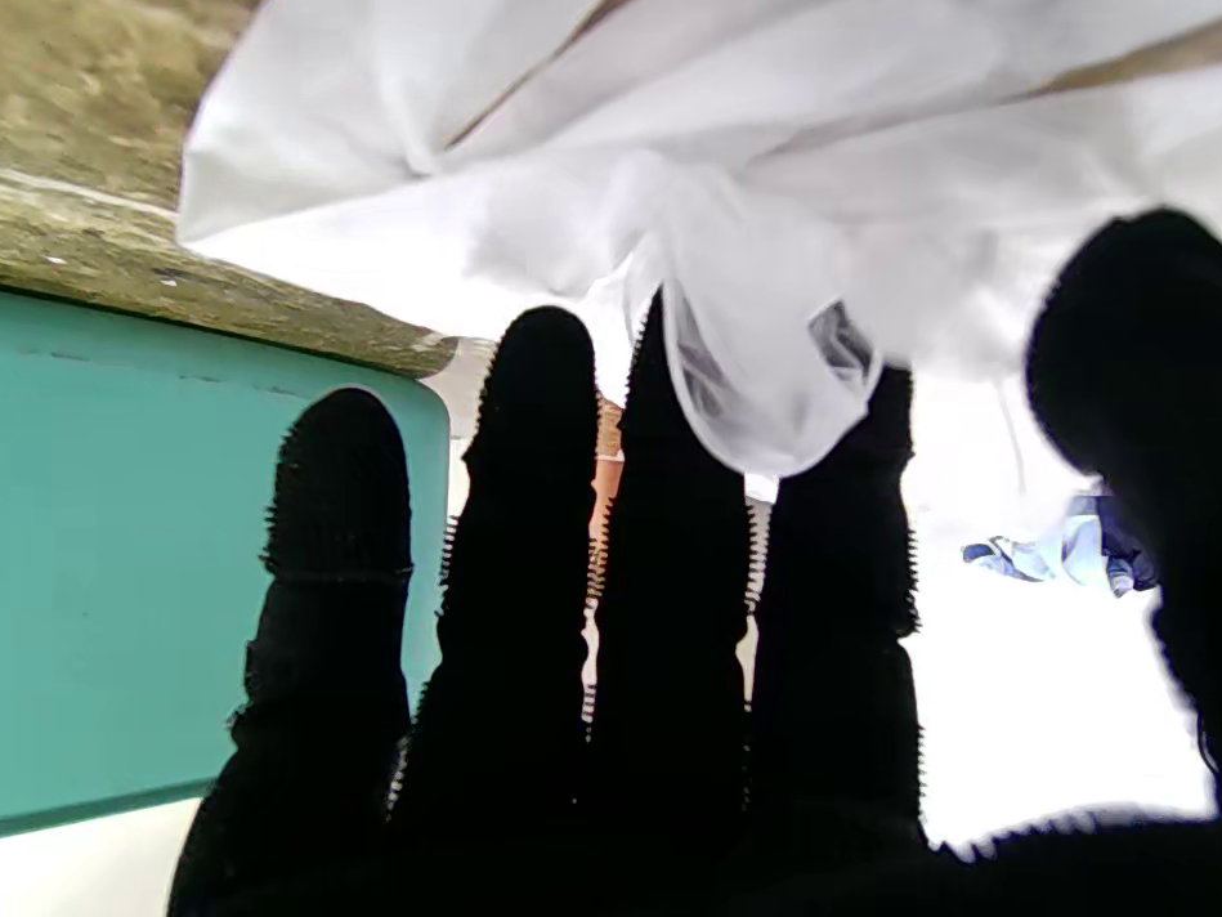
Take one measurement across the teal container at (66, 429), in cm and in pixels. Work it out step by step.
Physical span ≈ 14.5 cm
Edge pixels: (146, 321), (146, 804)
Span in the image = 804 − 321 = 483 px
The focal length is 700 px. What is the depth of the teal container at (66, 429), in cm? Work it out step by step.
Distance from the camera = focal length × physical span / span in the image = 700 × 14.5 / 483 = 21.0 cm
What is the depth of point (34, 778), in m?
0.190
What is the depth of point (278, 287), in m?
0.180
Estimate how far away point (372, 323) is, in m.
0.212
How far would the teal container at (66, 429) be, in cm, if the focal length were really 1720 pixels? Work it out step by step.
Distance from the camera = focal length × physical span / span in the image = 1720 × 14.5 / 483 = 51.6 cm
